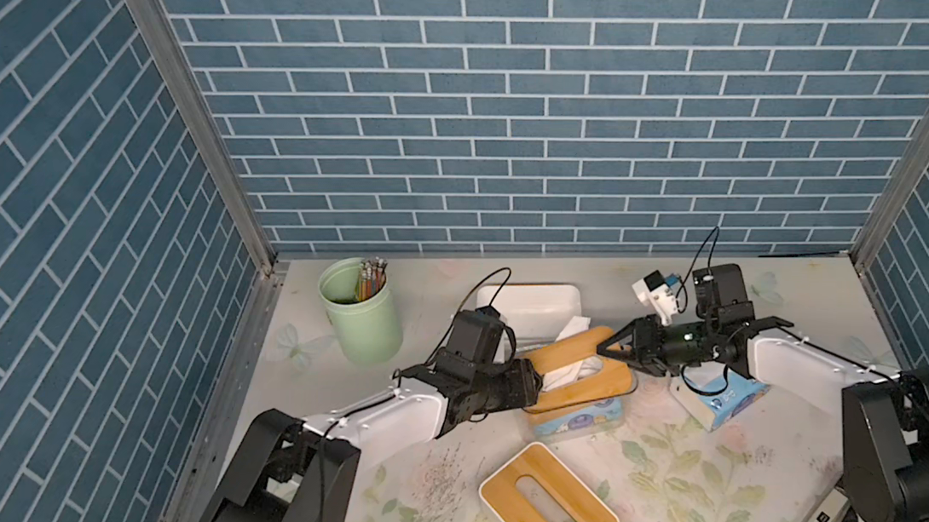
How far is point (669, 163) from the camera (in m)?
1.10
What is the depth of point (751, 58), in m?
0.96
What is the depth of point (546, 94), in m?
1.00
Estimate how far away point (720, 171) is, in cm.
112.1
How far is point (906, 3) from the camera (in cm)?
89.6
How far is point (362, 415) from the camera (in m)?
0.57
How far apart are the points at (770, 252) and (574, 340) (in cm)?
54.0
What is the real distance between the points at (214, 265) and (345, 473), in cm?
76.7
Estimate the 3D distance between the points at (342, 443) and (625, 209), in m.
0.80
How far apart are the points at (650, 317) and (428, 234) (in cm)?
55.7
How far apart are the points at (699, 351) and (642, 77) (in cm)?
44.5
